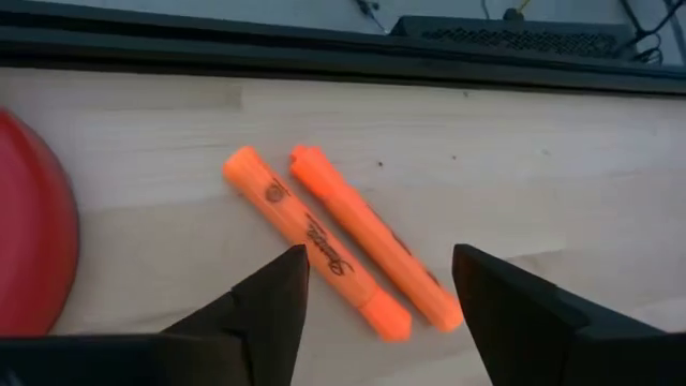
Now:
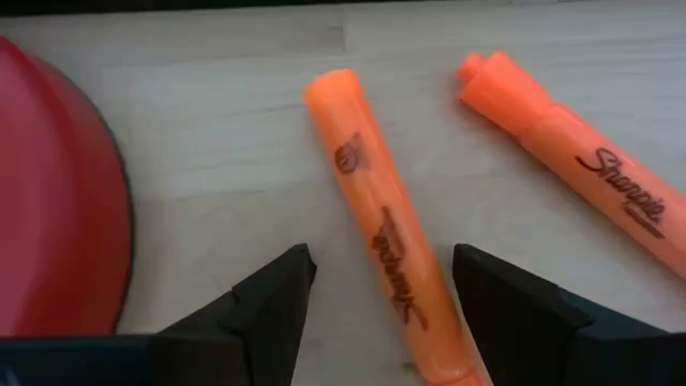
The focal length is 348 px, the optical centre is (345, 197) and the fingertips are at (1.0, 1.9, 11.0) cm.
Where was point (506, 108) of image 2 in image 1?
[315, 181]
